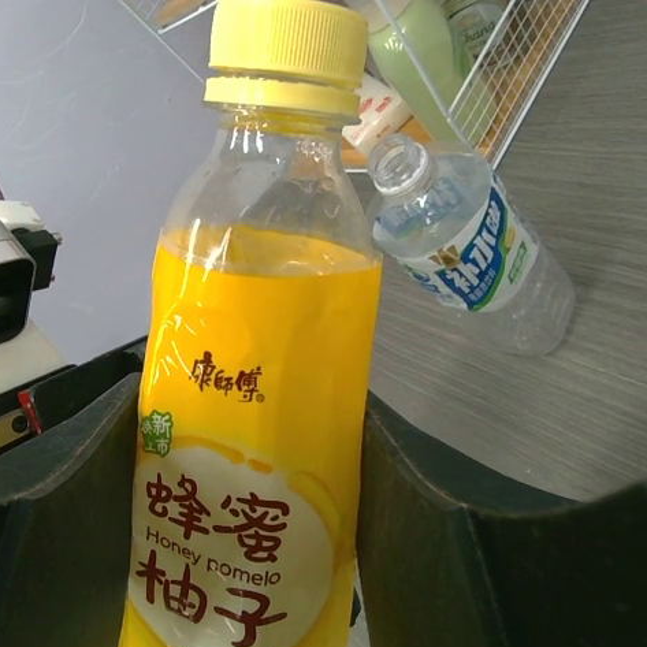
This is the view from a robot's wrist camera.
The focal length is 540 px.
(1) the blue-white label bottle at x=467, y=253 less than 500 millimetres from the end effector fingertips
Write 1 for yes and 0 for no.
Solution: 1
